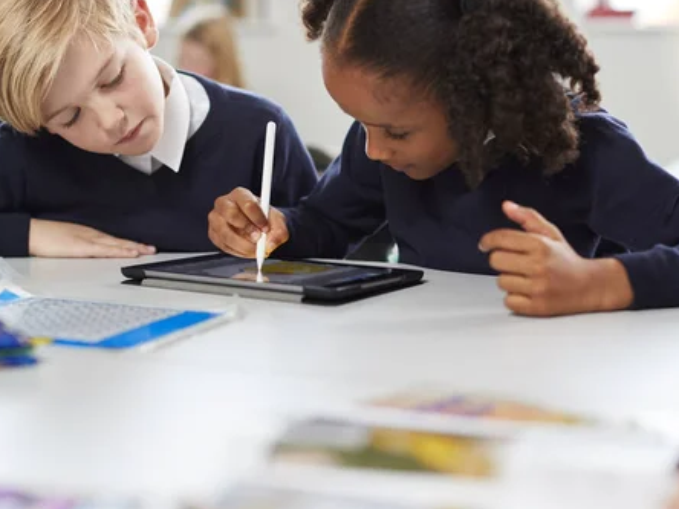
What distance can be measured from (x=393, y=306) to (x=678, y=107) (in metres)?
0.53

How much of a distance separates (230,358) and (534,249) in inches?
13.4

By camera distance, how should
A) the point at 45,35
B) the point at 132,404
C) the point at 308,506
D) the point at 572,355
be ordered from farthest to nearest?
the point at 45,35
the point at 572,355
the point at 132,404
the point at 308,506

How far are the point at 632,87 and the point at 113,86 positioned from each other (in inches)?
112

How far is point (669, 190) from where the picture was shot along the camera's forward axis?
1220mm

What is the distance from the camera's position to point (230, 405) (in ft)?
2.40

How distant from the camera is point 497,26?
1138mm

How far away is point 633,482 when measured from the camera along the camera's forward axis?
0.56m

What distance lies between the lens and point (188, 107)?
169 cm

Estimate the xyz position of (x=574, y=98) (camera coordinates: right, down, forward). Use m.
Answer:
(0.28, -0.19, 1.27)

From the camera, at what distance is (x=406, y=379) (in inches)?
31.6

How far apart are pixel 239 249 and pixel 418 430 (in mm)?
795

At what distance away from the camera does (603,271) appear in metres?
1.06

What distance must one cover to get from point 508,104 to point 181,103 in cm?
68

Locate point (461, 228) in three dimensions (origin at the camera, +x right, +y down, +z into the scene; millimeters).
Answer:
(160, -34, 1407)

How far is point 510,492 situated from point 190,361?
38cm

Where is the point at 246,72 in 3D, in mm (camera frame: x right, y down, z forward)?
(-384, -756, 4443)

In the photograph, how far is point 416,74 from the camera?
1.19m

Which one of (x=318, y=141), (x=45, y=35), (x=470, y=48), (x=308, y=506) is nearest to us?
(x=308, y=506)

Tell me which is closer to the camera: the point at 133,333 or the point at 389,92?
the point at 133,333

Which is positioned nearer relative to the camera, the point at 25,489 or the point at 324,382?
the point at 25,489

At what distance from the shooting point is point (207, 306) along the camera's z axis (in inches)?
43.7

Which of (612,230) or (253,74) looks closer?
(612,230)
